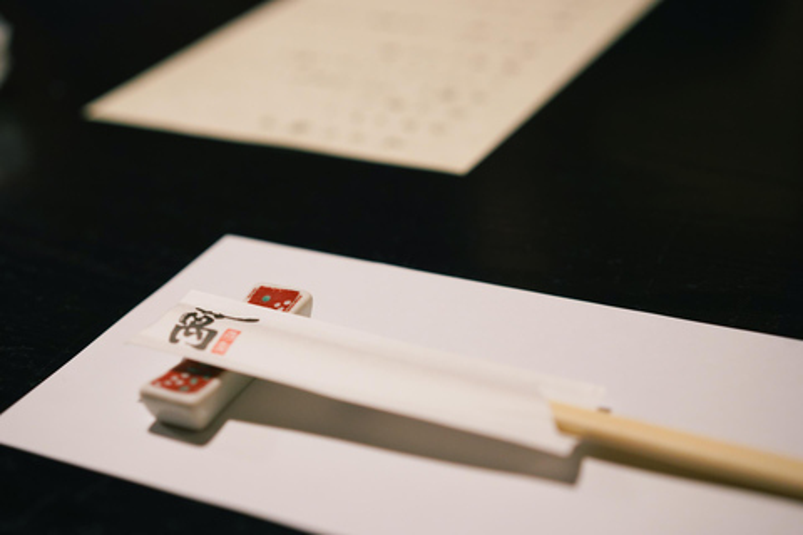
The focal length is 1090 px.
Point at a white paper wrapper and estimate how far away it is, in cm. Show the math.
Position in the image: (370, 368)
Opposite edges: (153, 325), (594, 402)
Apparent span = √((594 − 153)² + (402 − 325)²) = 448 px
Physical span ≈ 10.8 cm
Depth = focal length × physical span / apparent span = 1090 × 10.8 / 448 = 26.3 cm
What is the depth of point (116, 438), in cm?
26.8
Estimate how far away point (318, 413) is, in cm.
27.2
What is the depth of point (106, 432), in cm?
27.0
